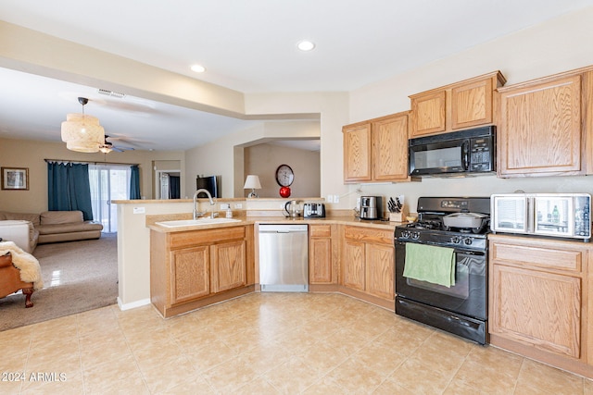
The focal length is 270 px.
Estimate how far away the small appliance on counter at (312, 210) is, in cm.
351.2
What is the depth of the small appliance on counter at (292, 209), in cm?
372.1
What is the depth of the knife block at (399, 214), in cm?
296.9
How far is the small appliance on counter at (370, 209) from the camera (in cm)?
322.7
